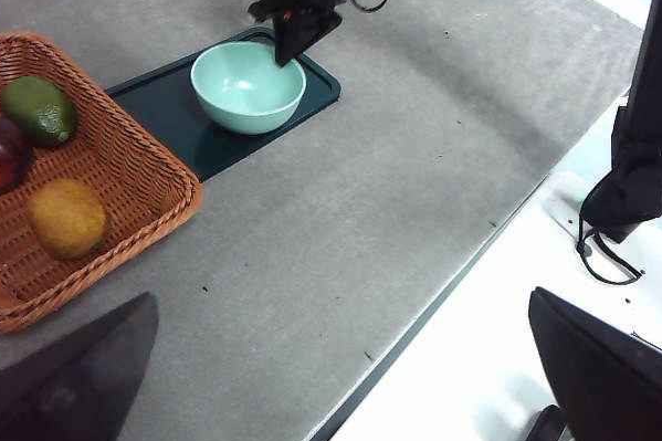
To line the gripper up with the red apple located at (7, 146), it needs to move 11.6 inches to the left.
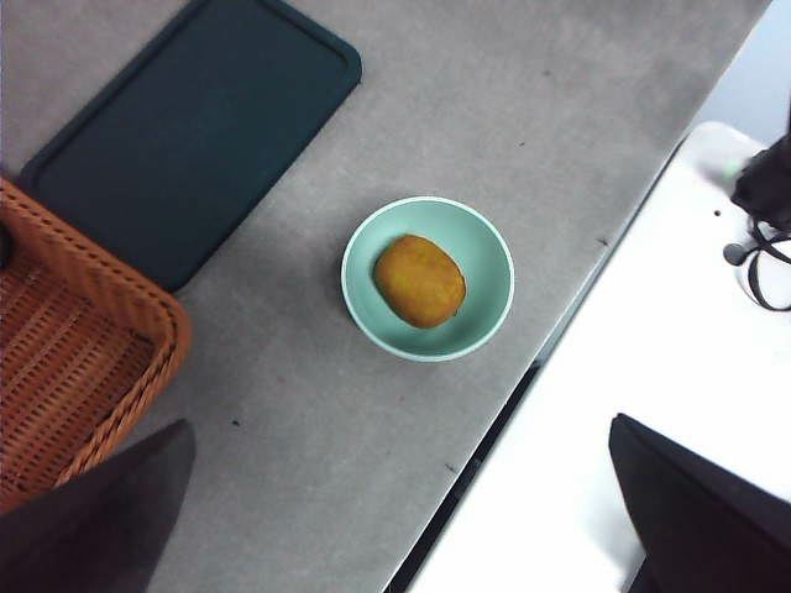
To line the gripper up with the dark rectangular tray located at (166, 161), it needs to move 7.7 inches to the left.
